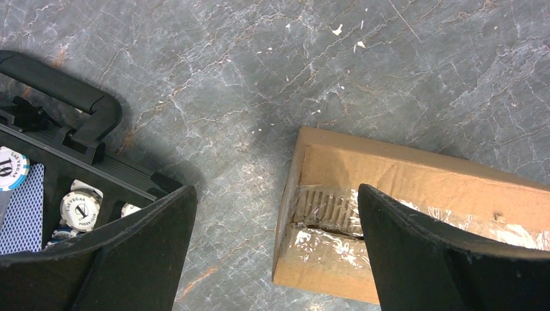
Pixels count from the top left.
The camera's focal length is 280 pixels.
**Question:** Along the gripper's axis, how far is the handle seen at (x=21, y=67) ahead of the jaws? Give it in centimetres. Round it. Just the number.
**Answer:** 15

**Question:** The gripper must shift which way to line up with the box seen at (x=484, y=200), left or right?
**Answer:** right

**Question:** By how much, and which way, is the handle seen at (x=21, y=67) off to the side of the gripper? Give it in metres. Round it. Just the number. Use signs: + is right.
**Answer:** -0.23

